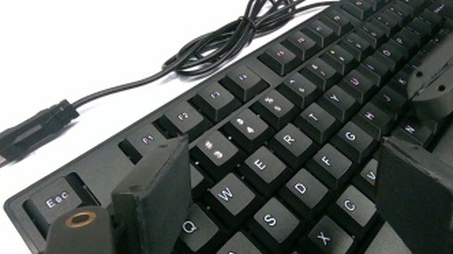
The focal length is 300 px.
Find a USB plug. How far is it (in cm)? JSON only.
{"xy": [22, 138], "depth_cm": 13.0}
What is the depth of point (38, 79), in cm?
16.2
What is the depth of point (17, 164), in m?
0.133
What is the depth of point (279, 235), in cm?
11.0
